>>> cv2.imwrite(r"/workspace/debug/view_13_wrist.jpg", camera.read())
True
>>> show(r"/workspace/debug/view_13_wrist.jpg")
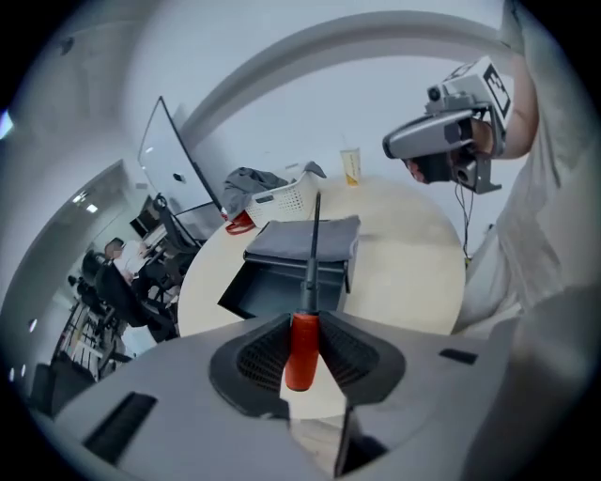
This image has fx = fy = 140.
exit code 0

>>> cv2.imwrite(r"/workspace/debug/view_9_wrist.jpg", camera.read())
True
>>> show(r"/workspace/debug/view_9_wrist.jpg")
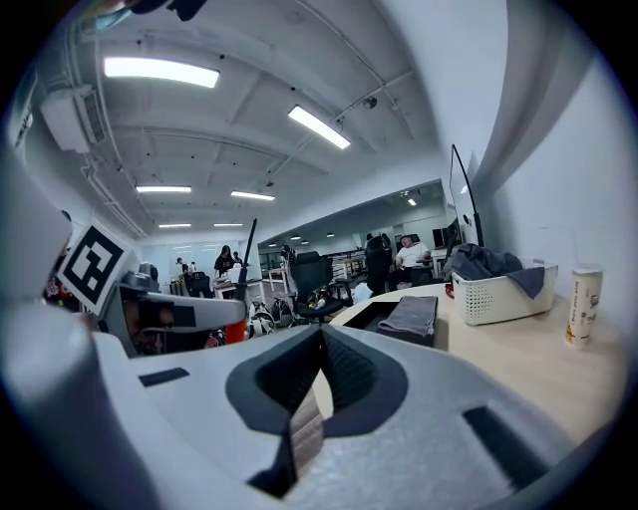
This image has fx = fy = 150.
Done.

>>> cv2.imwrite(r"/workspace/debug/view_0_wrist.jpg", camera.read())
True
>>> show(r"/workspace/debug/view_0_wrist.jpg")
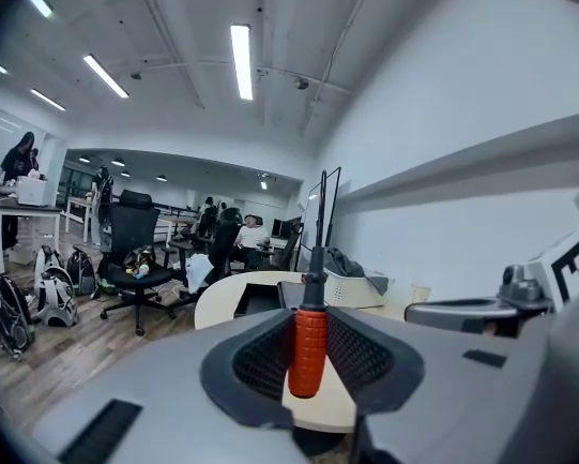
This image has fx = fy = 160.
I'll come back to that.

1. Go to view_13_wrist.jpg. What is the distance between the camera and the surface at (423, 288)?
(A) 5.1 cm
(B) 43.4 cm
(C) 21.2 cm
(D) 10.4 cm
C
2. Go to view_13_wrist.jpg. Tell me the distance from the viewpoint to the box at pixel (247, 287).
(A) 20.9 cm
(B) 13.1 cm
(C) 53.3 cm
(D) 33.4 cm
D
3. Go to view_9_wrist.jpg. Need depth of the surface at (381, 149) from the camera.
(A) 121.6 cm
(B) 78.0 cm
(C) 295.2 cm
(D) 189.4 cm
C
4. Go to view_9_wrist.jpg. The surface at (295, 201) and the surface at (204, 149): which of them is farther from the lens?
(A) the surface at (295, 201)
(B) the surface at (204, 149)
A
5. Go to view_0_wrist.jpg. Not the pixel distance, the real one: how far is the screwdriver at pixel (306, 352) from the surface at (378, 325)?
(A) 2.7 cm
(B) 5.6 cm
B
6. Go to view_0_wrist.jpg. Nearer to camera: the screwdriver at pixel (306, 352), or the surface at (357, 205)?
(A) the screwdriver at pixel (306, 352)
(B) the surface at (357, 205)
A
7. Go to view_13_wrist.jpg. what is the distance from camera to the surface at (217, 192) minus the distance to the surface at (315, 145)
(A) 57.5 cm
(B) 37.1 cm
A
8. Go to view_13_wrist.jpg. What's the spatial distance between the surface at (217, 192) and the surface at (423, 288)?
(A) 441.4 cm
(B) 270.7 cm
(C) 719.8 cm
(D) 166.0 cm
D
